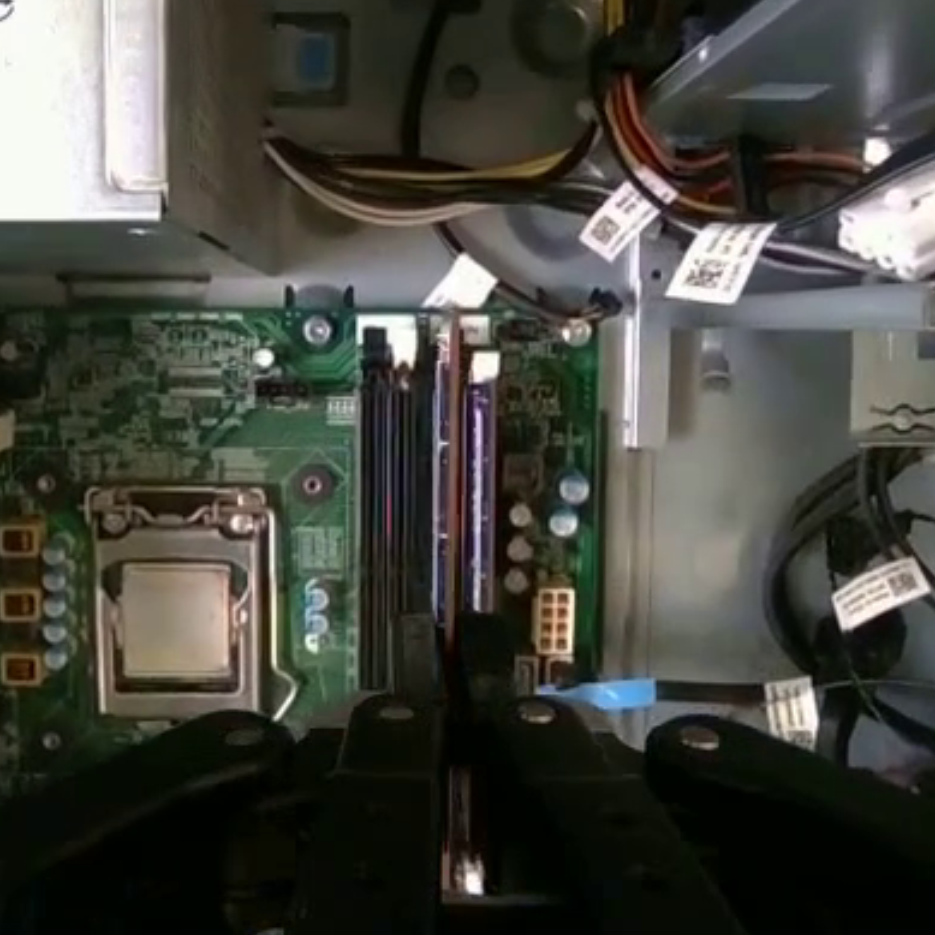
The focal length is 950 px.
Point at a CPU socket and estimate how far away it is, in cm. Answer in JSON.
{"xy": [183, 554], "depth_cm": 26.6}
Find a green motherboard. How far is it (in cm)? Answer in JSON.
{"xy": [61, 534], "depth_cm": 26.5}
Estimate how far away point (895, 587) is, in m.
0.24
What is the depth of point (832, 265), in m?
0.17
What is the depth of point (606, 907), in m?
0.08
